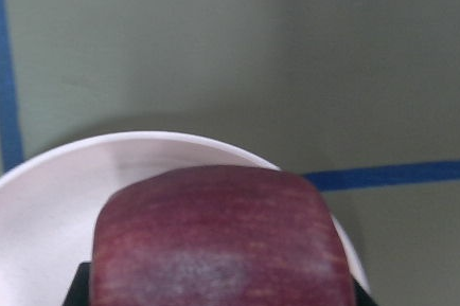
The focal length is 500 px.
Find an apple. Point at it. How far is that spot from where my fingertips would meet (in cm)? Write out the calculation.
Where the fingertips would meet: at (211, 286), depth ≈ 15.9 cm
Apple: at (223, 300), depth ≈ 11.7 cm
Forward = object depth - fingertip depth = 11.7 - 15.9 = -4.2 cm
Right of the fingertips ≈ 0.0 cm
Down from the fingertips ≈ -0.7 cm
Distance = √(forward² + right² + down²) = √((-4.2)² + 0.0² + (-0.7)²) = 4.3 cm
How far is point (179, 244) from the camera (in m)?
0.122
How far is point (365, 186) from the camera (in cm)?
23.3
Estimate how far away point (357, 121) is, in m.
0.227
